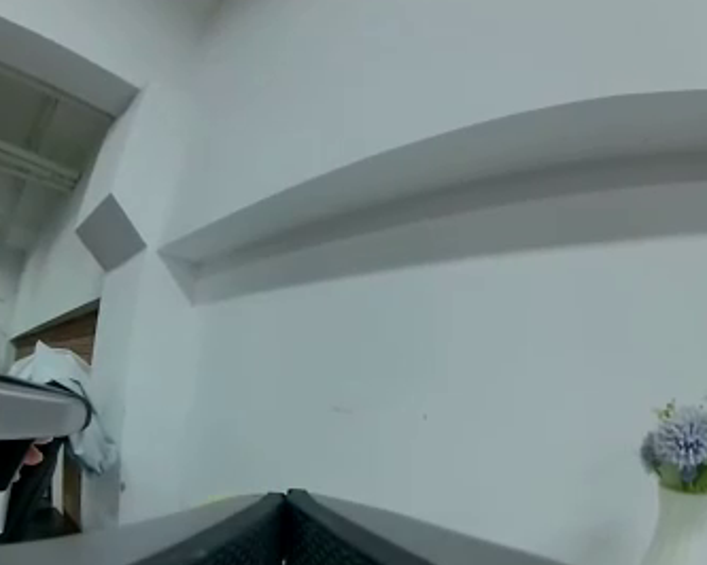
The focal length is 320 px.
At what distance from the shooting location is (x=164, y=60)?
3.800ft

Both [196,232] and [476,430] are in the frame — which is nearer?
[476,430]

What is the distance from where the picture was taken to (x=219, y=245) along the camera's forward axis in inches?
35.95

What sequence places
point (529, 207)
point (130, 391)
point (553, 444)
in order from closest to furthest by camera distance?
point (553, 444) < point (529, 207) < point (130, 391)

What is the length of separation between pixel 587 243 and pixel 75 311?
227.9 centimetres

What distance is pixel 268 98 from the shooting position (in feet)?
2.724

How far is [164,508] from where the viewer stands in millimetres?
729

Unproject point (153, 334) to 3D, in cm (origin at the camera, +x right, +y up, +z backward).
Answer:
(-60.8, -14.7, -85.1)

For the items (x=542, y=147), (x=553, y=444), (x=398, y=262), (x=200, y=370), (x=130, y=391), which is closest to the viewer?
(x=553, y=444)

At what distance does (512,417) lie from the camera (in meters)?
0.492

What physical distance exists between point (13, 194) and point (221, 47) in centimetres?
403.3

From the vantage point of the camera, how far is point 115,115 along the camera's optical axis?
3.766ft

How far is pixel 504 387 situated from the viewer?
515 mm

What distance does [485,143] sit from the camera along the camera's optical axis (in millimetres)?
546

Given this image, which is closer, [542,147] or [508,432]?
[508,432]

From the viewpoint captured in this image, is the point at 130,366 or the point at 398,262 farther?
the point at 130,366

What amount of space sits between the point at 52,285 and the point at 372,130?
9.206ft

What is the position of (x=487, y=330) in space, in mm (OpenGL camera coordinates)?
(239, -80, -560)

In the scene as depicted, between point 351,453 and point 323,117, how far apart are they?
0.718 metres

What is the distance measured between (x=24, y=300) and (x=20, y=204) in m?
1.341

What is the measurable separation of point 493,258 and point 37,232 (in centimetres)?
568.4

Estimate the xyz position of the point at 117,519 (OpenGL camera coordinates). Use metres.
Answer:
(-0.665, -0.675, -0.610)

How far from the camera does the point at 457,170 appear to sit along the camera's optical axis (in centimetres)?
62.1
